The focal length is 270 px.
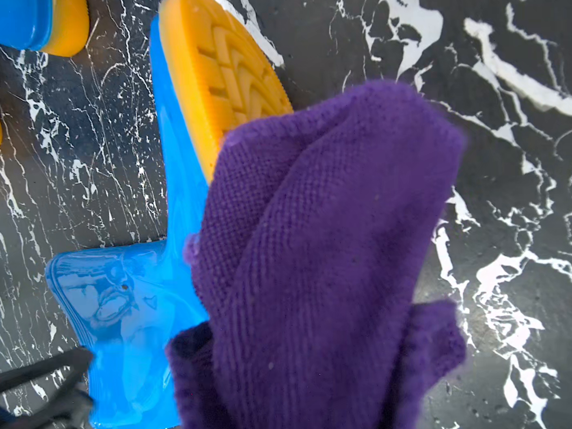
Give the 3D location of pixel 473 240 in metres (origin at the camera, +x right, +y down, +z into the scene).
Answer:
(0.107, 0.014, 0.152)

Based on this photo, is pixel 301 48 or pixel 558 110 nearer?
pixel 558 110

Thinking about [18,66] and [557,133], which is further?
[18,66]

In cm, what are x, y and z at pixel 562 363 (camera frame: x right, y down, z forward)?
(15.1, 7.6, 14.2)

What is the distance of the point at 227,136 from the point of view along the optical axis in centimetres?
6.9

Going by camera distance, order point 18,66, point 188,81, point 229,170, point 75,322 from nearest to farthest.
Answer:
point 229,170, point 188,81, point 75,322, point 18,66

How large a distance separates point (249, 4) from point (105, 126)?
0.553ft

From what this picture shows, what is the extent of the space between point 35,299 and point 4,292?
0.220 ft

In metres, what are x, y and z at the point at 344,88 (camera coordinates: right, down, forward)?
(0.037, -0.074, 0.170)

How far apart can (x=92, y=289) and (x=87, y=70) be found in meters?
0.190

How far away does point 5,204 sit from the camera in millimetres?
342

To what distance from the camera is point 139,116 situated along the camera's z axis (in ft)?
0.789

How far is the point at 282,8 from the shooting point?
180 mm

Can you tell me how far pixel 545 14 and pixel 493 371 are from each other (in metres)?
0.180

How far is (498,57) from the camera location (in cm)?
13.7

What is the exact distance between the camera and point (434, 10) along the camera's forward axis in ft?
0.479

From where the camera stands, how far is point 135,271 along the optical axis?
0.793ft

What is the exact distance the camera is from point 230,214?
6.3cm

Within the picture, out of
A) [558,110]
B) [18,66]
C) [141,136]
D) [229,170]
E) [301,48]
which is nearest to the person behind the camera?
[229,170]

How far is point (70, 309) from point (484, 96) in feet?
1.186

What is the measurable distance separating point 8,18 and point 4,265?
29.2 cm

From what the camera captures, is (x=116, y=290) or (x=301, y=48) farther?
(x=116, y=290)

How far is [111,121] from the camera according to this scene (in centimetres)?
25.5
